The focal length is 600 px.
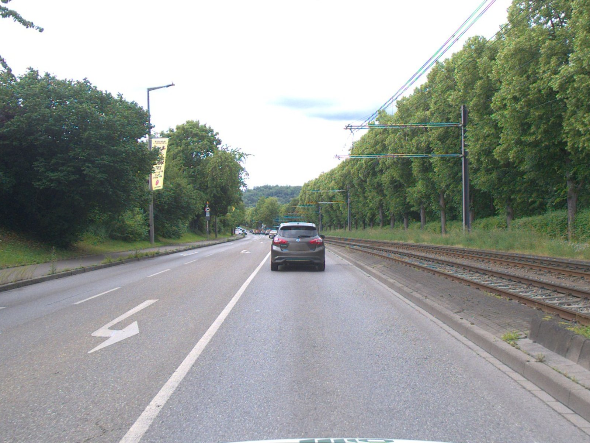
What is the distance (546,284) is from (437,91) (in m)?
34.3

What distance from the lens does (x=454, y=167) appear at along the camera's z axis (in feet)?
144

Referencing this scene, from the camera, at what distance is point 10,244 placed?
81.5ft

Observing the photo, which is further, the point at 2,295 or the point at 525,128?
the point at 525,128

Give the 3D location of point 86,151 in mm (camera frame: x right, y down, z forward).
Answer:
(-8967, -2843, 25896)

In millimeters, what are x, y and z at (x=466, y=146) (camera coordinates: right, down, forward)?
(11842, -4942, 40741)

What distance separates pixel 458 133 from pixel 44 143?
2943 cm

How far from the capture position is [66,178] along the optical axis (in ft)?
85.1

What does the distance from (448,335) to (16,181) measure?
78.6 feet

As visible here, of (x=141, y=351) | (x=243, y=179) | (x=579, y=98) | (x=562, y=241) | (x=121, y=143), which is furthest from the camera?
(x=243, y=179)

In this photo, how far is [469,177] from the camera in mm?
41857

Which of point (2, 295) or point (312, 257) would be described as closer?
point (2, 295)

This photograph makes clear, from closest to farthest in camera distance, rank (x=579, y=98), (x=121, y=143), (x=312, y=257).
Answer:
(x=312, y=257) < (x=579, y=98) < (x=121, y=143)

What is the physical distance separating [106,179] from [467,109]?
2235 centimetres

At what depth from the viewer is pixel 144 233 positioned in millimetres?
41582

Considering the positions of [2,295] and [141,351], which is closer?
[141,351]

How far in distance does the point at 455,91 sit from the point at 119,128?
2151 centimetres

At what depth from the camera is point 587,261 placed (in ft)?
65.6

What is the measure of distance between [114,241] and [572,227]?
1079 inches

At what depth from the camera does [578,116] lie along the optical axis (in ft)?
78.4

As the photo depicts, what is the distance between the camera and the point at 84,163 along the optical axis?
26.2m

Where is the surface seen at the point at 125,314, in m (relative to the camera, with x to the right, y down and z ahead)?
(-2.76, 1.45, 9.86)

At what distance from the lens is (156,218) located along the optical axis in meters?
47.4
